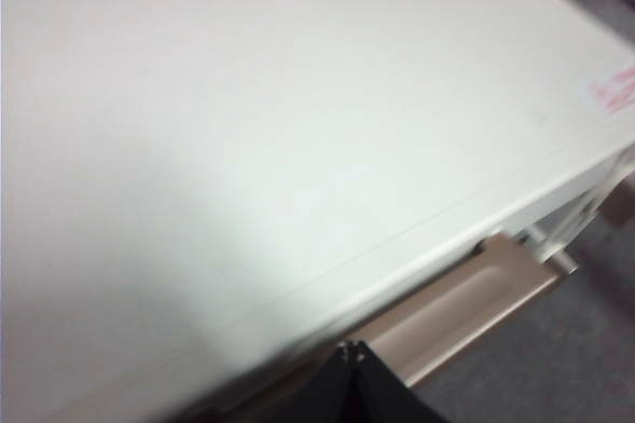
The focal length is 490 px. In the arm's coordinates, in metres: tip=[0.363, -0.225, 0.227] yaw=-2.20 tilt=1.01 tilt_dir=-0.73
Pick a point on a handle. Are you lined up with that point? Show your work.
Handle: pixel (463, 306)
Spot straight below the gripper: (352, 391)
Offset right in the picture ≈ 0.040 m
Offset up in the picture ≈ 0.037 m
Picture right, in the arm's axes = (cos(yaw), sin(yaw)) = (cos(-2.20), sin(-2.20)) = (-0.589, -0.808)
Picture up, in the arm's axes = (-sin(yaw), cos(yaw)) = (0.808, -0.589)
Move = offset right · picture right + offset up · picture up = 0.040 · (-0.589, -0.808) + 0.037 · (0.808, -0.589) = (0.006, -0.054) m
Target = tip + move = (0.363, -0.225) + (0.006, -0.054) = (0.369, -0.279) m
Length of the move = √(0.006² + (-0.054)²) = 0.054 m
Lined up (within 0.02 m)? 0.054 ≥ 0.02, so no
